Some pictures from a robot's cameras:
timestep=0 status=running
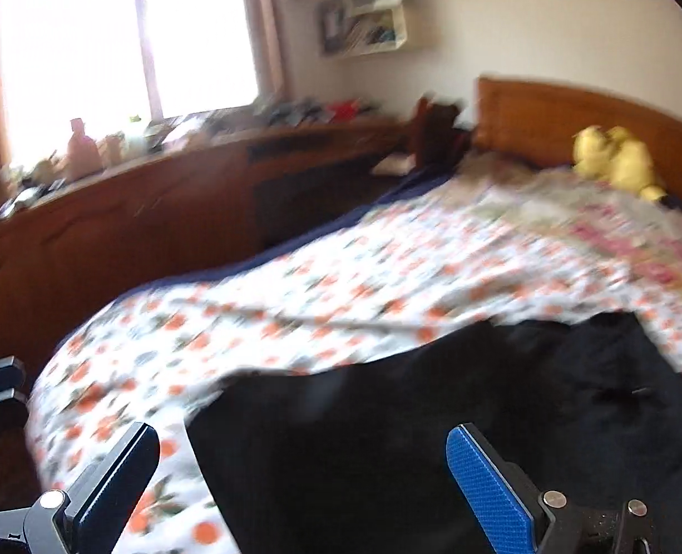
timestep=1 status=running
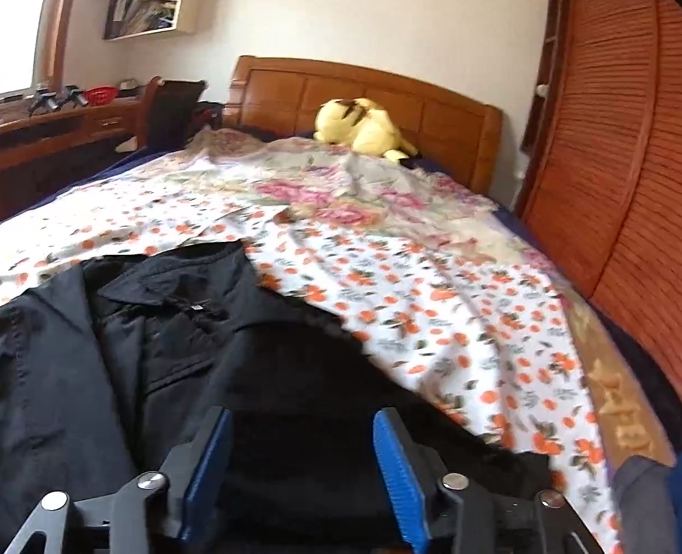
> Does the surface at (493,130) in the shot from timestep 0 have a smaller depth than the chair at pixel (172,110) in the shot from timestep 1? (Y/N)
N.
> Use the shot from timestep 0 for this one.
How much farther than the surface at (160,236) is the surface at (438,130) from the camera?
Approx. 0.26 m.
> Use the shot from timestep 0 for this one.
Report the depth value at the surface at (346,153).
Approx. 1.53 m.
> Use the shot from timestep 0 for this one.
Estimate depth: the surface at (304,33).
Approx. 1.62 m.
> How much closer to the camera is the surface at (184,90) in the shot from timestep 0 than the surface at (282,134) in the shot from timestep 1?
0.28 m.
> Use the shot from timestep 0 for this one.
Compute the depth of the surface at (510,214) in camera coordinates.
Approx. 0.96 m.
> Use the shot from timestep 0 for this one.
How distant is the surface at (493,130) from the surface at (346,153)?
Approx. 0.79 m.
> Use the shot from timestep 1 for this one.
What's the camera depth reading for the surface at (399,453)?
Approx. 0.08 m.
